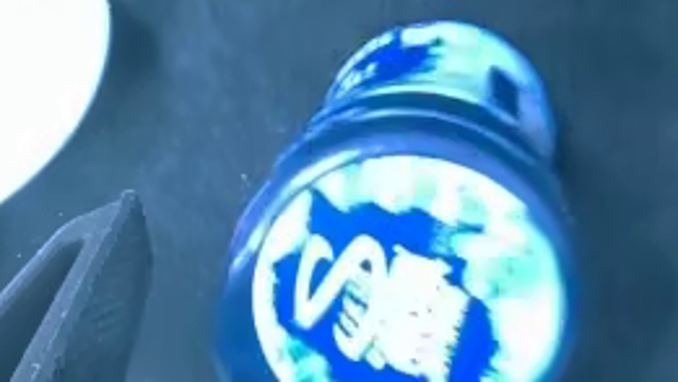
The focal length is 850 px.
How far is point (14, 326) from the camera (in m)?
0.101
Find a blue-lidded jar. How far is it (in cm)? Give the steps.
Location: (398, 294)
Edges: (235, 240), (570, 240)
Span in pixels = 570 - 235 = 335 px
Actual span ≈ 4.4 cm
Distance from the camera = focal length × actual span / span in pixels = 850 × 4.4 / 335 = 11.2 cm
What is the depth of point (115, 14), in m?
0.178
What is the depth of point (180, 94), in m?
0.184
